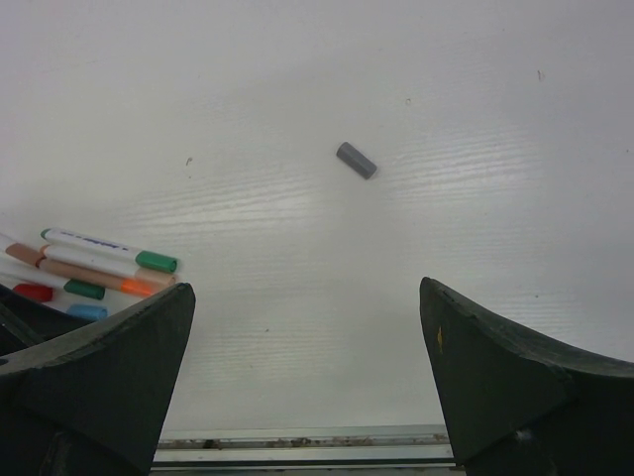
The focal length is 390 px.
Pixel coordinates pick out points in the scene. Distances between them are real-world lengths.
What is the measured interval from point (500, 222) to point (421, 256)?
6.0cm

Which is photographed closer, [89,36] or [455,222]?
[455,222]

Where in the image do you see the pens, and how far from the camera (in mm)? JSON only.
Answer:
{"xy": [99, 263], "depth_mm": 318}

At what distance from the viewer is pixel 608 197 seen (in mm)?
267

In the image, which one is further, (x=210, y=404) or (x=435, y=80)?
(x=210, y=404)

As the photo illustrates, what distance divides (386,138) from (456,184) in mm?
61

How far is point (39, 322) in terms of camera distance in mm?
268

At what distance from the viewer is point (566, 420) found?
0.199 ft

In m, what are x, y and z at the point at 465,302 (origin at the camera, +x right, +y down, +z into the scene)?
(0.043, 0.018, 0.114)

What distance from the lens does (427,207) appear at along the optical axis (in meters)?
0.286

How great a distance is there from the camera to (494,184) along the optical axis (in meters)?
0.278

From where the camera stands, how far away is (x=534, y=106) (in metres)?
0.274

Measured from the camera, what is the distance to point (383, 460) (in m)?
0.299

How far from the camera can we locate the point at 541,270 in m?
0.274

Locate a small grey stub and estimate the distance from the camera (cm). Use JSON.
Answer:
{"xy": [356, 160], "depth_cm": 28.6}

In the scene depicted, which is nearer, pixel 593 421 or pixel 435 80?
pixel 593 421

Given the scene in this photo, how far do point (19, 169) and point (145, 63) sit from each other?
0.481ft

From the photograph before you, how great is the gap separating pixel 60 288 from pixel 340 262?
0.240 m

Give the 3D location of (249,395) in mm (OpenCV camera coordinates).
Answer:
(-55, 122, 308)
